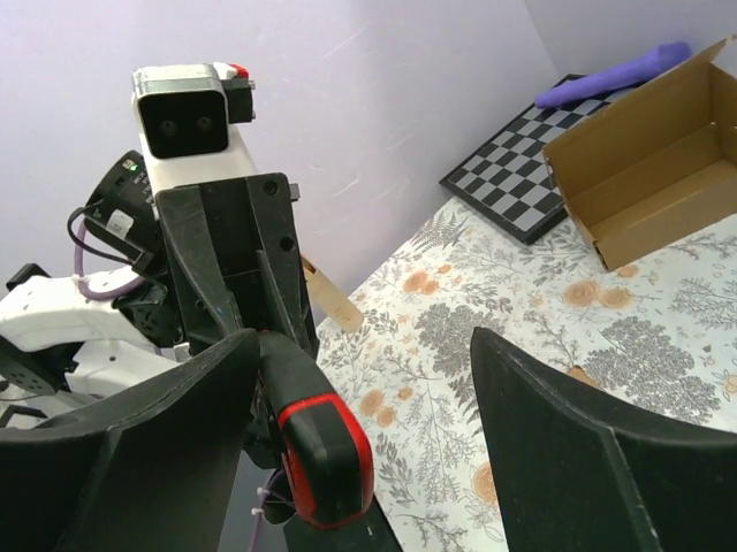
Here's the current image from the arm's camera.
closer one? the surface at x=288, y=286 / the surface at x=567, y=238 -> Between the surface at x=288, y=286 and the surface at x=567, y=238, the lens is nearest to the surface at x=288, y=286.
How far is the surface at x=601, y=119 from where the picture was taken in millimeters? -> The camera is separated from the surface at x=601, y=119 by 461 mm.
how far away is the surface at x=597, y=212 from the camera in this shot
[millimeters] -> The camera sees the surface at x=597, y=212 at a depth of 570 mm.
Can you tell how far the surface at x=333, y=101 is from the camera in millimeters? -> The range from the camera to the surface at x=333, y=101 is 761 mm.
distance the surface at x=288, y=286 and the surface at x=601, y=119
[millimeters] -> The actual distance between the surface at x=288, y=286 and the surface at x=601, y=119 is close to 406 mm.
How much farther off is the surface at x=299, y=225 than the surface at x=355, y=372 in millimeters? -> Seen from the camera, the surface at x=299, y=225 lies further off than the surface at x=355, y=372 by about 126 mm.
